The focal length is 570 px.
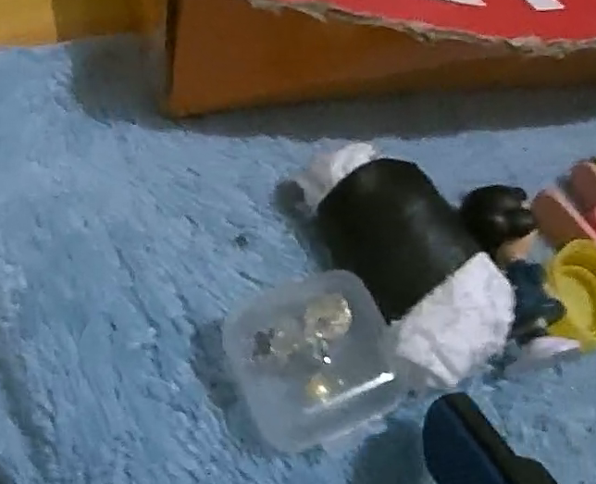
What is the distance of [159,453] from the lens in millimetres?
113

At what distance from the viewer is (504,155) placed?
0.17m

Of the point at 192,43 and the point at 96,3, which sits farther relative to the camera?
the point at 96,3

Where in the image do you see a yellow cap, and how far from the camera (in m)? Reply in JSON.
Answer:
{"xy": [587, 303], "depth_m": 0.140}

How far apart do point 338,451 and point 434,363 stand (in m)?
0.03

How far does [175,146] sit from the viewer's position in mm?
152

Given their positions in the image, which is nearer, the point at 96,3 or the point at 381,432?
the point at 381,432

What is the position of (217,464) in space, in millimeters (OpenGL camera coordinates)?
(-16, -47, -114)

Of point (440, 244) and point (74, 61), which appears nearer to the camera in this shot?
point (440, 244)

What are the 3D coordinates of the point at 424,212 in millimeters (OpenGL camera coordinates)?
(28, 6, -123)

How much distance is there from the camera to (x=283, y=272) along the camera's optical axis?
0.455 ft

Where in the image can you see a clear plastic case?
[315,358]

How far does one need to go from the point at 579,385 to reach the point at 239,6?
13.0cm

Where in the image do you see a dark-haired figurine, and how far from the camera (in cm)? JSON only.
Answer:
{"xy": [515, 243], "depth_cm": 13.6}

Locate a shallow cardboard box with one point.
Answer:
[336,60]

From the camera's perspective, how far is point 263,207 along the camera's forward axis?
147mm

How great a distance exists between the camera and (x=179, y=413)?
0.12 metres

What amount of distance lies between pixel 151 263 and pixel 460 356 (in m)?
0.07

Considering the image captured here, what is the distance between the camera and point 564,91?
0.663 feet

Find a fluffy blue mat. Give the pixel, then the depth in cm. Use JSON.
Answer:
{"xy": [5, 243], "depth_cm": 12.9}

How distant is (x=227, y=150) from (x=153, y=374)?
0.214 ft

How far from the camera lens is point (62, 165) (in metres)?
0.14
